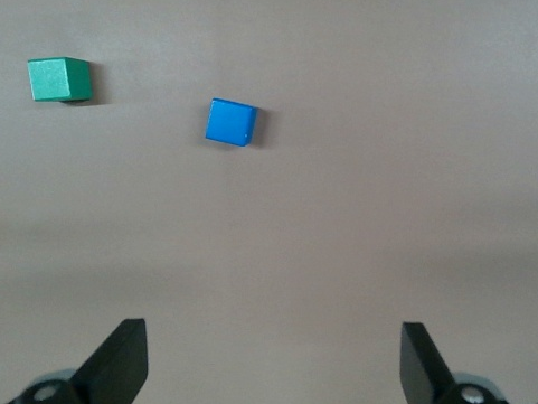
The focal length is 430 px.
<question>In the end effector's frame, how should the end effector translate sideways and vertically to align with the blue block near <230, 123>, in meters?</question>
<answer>0.077 m to the left, 0.080 m up.</answer>
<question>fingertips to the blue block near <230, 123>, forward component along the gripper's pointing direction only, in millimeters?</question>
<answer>~367 mm.</answer>
